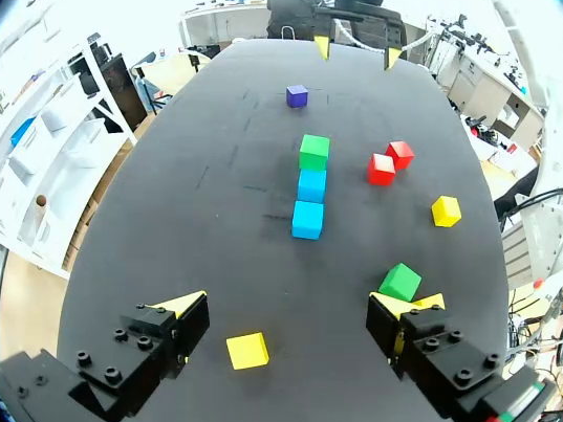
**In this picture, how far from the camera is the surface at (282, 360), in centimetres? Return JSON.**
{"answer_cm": 18.2}

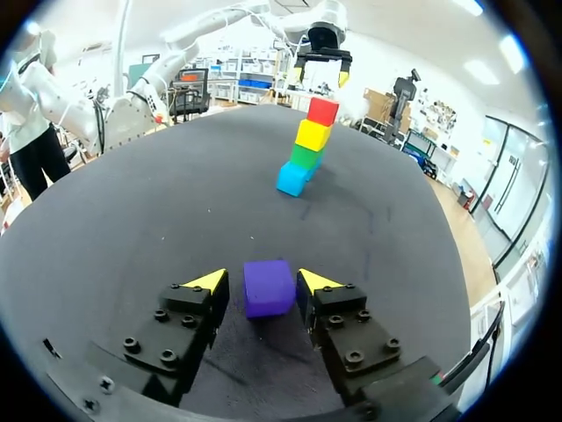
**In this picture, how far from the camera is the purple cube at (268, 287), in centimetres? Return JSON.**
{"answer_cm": 9.9}

